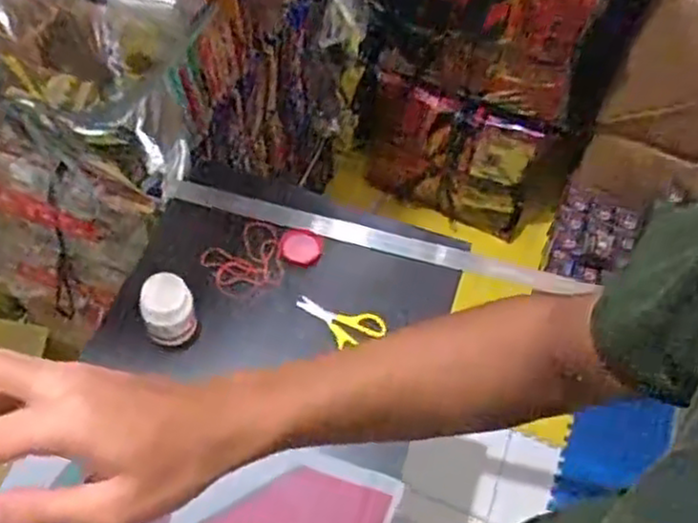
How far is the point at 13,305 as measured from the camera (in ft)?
4.596

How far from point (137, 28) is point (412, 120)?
104.3 centimetres

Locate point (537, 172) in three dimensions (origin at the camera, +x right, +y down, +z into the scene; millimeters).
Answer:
(439, -208, 1706)

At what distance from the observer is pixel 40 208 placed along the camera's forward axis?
43.34 inches

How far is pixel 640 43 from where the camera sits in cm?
141.2

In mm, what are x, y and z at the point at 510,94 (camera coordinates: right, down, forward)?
(335, -348, 1519)

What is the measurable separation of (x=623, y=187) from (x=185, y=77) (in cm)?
115.2

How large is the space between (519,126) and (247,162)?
2.007 ft

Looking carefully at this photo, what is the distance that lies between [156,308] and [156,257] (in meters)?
0.243

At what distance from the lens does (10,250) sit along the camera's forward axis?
4.054 ft

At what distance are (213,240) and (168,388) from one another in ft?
2.228

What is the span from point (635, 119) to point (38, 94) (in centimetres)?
120.5

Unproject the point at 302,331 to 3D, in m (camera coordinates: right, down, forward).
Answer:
(-0.059, 0.088, 0.918)

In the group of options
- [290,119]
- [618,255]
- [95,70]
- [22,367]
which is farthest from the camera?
[618,255]

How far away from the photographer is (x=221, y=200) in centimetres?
99.8

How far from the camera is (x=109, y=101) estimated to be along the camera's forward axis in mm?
860

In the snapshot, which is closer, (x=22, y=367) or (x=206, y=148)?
(x=22, y=367)

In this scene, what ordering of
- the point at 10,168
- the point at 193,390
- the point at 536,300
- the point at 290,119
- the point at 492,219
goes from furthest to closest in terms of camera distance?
the point at 492,219 > the point at 290,119 > the point at 10,168 > the point at 536,300 > the point at 193,390

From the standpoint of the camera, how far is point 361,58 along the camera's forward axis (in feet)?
5.268

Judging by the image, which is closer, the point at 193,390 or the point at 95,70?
the point at 193,390

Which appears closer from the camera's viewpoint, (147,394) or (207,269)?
(147,394)

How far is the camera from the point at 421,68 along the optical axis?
1606mm

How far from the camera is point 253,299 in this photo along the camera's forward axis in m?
0.911
